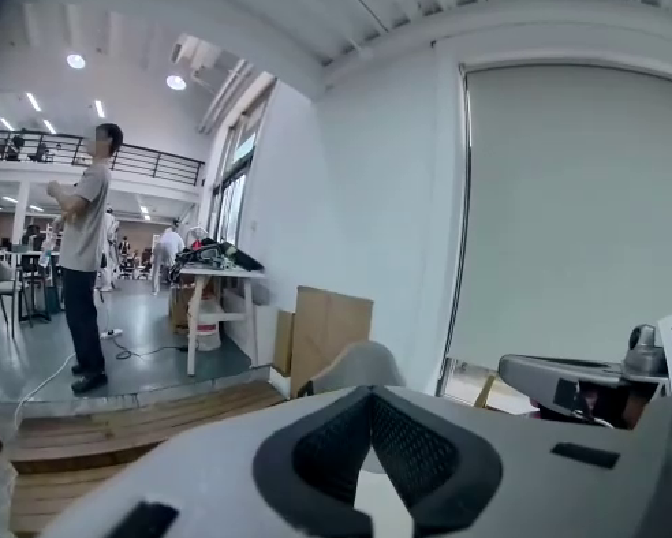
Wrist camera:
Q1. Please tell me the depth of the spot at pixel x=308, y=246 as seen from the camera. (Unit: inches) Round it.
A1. Approx. 58 inches

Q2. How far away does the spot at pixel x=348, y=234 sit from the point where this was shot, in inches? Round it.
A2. Approx. 48 inches

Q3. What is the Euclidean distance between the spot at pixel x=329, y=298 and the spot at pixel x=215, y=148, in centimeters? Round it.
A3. Approx. 648 centimeters

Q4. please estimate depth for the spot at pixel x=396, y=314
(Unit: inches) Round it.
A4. Approx. 37 inches

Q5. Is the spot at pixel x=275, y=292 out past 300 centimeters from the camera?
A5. No

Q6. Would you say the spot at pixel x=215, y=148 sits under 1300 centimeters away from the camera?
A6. Yes

